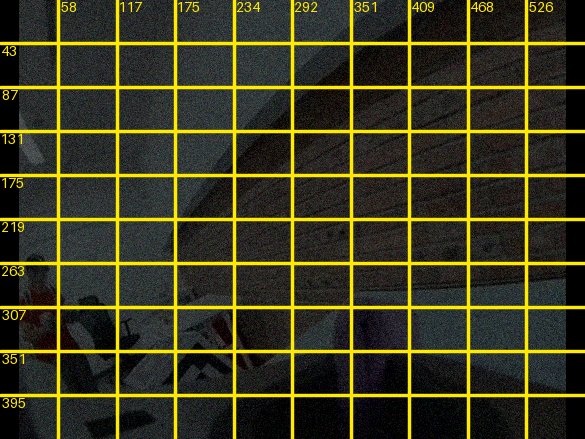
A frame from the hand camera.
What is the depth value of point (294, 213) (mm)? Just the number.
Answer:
917
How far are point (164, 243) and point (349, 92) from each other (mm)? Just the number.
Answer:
3207
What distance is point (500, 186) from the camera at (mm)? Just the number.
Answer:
343
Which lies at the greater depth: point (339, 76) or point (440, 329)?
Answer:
point (339, 76)
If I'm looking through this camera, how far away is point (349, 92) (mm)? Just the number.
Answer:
604
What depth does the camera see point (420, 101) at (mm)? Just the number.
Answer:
452
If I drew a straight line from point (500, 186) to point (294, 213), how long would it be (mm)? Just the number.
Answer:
711
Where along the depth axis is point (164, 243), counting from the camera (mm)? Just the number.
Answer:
3109
